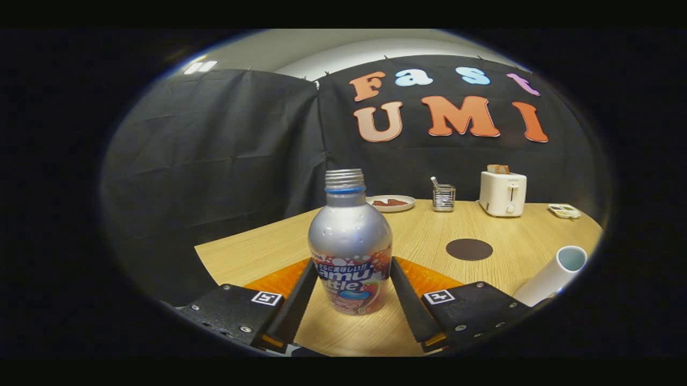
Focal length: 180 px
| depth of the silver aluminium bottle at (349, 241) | 117 mm |
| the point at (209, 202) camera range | 728 mm |
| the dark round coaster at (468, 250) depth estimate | 284 mm |
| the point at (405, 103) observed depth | 850 mm |
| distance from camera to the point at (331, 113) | 1175 mm |
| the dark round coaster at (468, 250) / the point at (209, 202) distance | 1087 mm |
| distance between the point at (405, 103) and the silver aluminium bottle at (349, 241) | 1064 mm |
